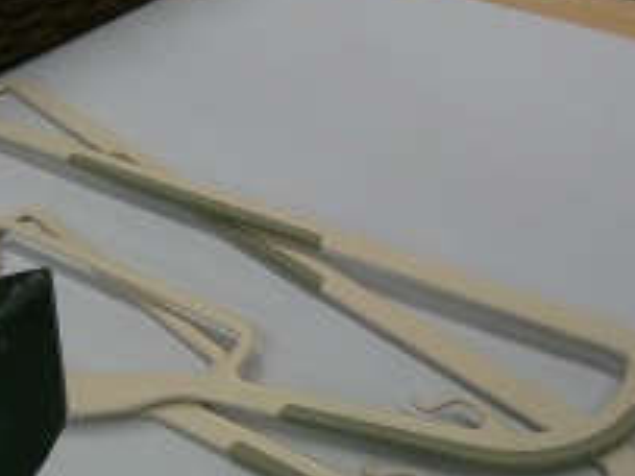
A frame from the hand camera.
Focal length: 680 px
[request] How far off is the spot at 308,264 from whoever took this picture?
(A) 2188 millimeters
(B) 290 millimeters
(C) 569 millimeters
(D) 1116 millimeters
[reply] (B)
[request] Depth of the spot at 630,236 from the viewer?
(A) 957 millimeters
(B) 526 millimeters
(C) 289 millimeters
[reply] (C)
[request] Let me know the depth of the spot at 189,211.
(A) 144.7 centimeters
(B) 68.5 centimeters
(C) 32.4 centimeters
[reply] (C)
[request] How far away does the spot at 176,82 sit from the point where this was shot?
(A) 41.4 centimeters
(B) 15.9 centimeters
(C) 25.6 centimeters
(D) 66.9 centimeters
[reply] (A)
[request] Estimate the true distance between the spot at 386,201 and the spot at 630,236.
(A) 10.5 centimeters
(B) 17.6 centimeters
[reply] (A)
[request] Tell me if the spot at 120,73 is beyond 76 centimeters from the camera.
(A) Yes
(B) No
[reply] (B)
